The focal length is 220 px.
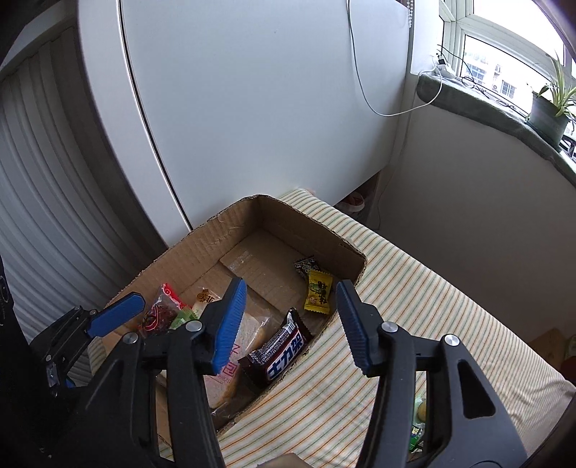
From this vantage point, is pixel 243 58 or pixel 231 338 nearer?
pixel 231 338

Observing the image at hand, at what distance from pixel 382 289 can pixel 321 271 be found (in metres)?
0.079

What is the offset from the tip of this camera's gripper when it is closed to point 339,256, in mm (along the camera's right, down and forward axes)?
(53, -6, 104)

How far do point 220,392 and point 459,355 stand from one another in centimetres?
17.7

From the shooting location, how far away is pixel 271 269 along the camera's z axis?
0.266 m

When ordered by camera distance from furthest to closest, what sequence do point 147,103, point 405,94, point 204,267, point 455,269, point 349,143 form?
point 455,269, point 405,94, point 349,143, point 204,267, point 147,103

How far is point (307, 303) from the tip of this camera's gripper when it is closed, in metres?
0.105

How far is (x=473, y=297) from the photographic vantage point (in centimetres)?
57.6

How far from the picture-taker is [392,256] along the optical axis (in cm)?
27.3

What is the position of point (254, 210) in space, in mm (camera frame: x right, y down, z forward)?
(-45, -23, 288)

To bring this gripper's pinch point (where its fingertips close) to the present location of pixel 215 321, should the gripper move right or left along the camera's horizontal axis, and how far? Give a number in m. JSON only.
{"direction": "left", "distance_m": 0.030}

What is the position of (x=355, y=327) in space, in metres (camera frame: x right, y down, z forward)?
(0.027, 0.040, 0.080)

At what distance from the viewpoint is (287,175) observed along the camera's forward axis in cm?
36.2

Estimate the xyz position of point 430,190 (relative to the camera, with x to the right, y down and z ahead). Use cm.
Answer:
(43.8, -11.5, 57.9)

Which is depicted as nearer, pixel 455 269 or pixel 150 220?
pixel 150 220

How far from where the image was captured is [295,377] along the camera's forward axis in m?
0.185

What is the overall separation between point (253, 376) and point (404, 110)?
2.255 feet

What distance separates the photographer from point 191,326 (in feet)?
0.242

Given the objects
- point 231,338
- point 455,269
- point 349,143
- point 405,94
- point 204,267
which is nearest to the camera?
point 231,338

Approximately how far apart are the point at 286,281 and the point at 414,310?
0.160 m

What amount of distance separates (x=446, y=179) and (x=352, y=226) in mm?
440

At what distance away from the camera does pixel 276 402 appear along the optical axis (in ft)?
0.543

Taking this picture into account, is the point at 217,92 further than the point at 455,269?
No

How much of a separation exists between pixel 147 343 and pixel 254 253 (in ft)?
0.711

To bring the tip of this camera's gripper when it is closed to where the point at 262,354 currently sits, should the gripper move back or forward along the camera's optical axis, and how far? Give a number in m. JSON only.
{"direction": "forward", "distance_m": 0.035}

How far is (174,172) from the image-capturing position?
219 millimetres

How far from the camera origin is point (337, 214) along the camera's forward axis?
33.1cm
